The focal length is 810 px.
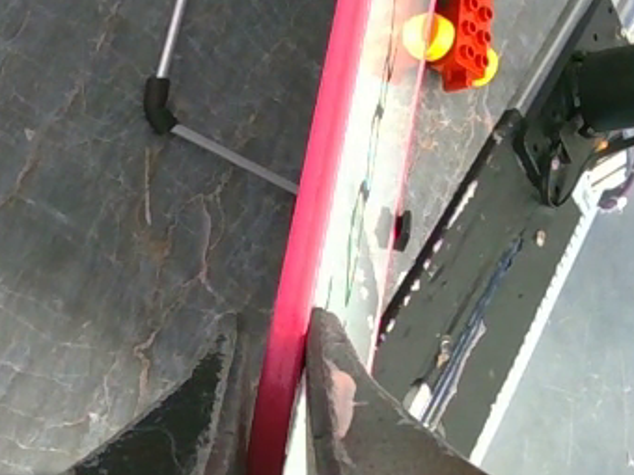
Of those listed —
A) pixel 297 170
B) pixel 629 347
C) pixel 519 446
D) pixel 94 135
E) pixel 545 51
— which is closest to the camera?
pixel 94 135

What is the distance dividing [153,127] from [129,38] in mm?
41

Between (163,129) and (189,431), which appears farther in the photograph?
(163,129)

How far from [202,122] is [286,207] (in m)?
0.067

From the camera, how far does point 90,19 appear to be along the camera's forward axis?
0.342 m

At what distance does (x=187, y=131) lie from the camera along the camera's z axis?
0.374m

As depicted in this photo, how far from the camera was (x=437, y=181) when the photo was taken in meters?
0.513

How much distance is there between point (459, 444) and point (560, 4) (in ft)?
1.153

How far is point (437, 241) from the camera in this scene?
51.2cm

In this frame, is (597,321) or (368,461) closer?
(368,461)

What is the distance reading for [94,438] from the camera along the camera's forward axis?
33.7 centimetres

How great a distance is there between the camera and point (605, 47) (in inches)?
26.13

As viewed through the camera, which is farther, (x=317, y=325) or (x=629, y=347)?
(x=629, y=347)

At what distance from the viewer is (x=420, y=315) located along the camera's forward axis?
1.623 feet

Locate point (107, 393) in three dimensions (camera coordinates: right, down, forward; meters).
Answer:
(-0.090, 0.067, 0.341)

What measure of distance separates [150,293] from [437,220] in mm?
218

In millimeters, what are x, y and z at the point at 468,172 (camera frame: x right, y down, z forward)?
(101, -44, 543)

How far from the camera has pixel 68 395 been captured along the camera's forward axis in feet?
1.079

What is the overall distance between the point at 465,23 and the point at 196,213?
0.221 meters

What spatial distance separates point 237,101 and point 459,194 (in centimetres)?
19.3

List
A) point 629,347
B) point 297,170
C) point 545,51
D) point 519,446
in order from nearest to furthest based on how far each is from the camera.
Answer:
1. point 297,170
2. point 519,446
3. point 545,51
4. point 629,347

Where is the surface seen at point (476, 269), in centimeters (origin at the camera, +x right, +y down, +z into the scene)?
(10.4, 2.1, 53.7)

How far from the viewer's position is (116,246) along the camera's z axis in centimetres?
34.8
